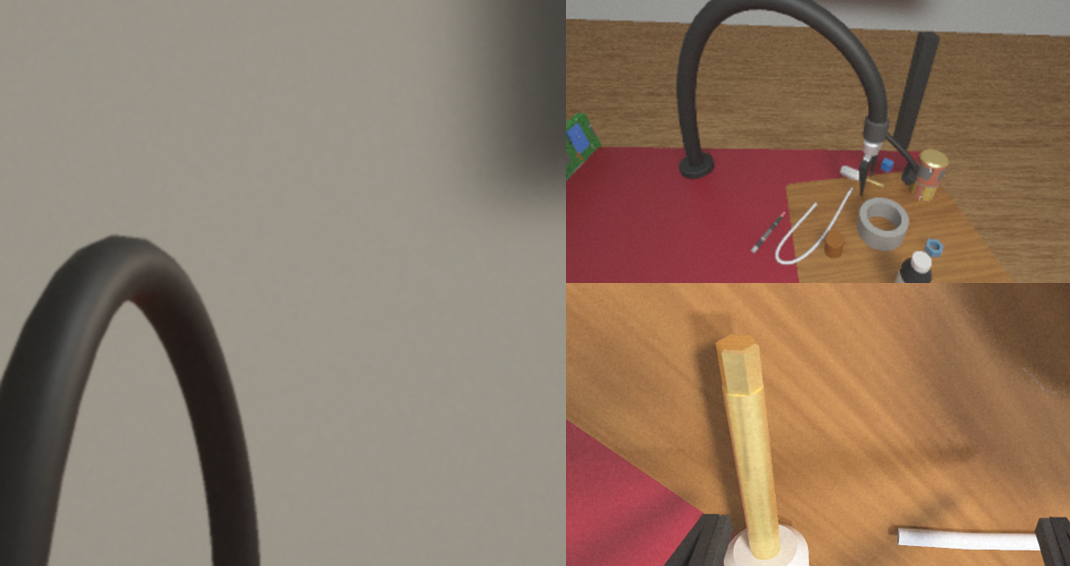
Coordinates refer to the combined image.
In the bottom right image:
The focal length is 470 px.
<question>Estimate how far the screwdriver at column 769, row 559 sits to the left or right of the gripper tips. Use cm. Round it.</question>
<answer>3 centimetres left to line up with the screwdriver at column 769, row 559.</answer>
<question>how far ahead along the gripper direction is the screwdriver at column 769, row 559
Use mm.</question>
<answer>7 millimetres from the fingertips.</answer>
